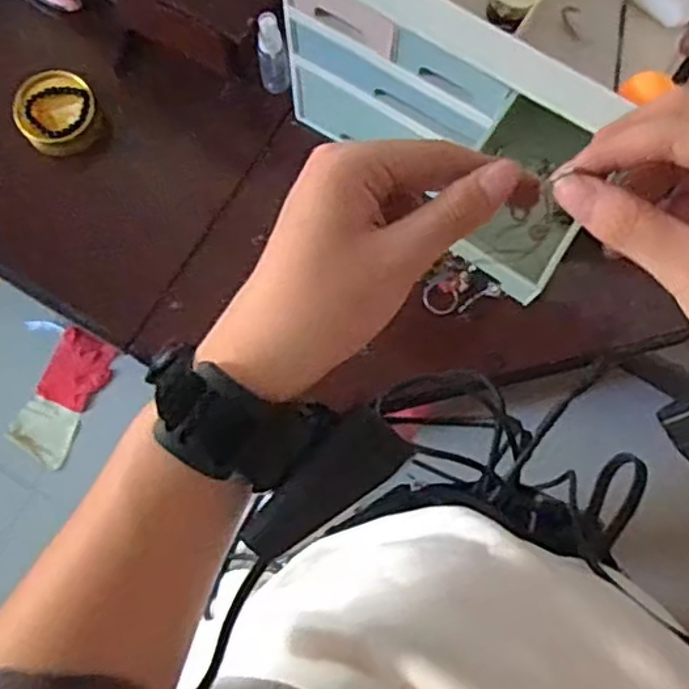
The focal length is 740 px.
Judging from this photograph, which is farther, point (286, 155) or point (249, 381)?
point (286, 155)

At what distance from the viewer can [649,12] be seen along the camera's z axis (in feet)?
1.725

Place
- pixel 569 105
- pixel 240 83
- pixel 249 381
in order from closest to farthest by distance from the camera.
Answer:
1. pixel 249 381
2. pixel 569 105
3. pixel 240 83

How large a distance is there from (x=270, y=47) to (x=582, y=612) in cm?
61.0

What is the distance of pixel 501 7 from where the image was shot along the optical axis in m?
0.518

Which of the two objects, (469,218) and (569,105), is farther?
(569,105)

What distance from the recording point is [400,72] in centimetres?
61.1

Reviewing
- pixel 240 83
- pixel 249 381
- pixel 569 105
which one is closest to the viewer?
pixel 249 381

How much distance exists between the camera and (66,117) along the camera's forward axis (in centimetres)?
75.7

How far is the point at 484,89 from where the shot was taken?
562 mm

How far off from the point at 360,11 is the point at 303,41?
0.101 meters

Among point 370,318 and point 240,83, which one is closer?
point 370,318

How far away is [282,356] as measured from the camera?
0.263 m

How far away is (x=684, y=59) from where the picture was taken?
528 millimetres

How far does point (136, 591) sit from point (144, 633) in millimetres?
19

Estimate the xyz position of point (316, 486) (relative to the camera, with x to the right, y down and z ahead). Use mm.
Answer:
(-11, 55, 286)

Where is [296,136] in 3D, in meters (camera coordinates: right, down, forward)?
(-0.054, -0.234, 0.826)

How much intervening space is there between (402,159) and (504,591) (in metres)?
0.206

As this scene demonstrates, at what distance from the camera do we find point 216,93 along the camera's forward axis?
0.826m

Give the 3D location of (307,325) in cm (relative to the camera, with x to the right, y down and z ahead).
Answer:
(-1.3, -0.7, 26.3)

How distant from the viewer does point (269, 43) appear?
733 mm

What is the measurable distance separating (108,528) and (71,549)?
0.019 m

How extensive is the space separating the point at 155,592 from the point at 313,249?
14.1cm
